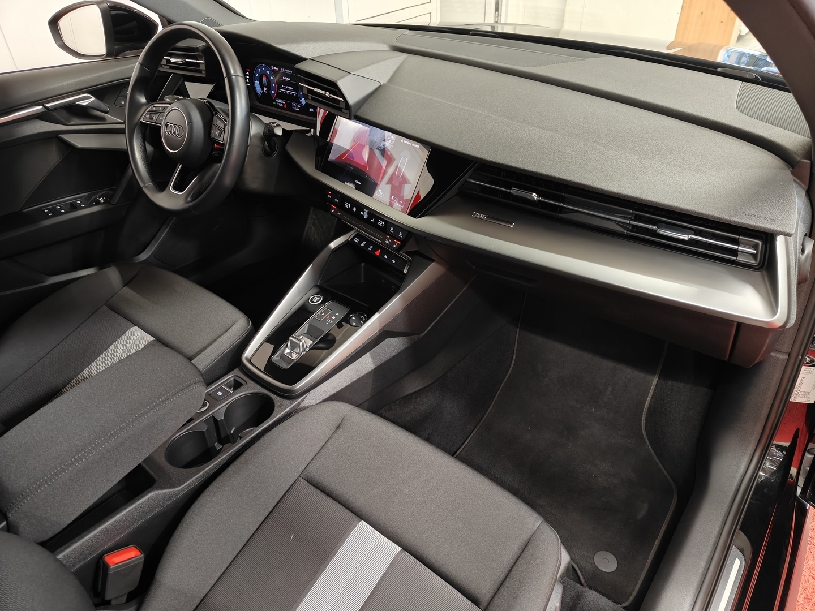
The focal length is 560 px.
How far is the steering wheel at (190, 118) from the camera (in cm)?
113.1
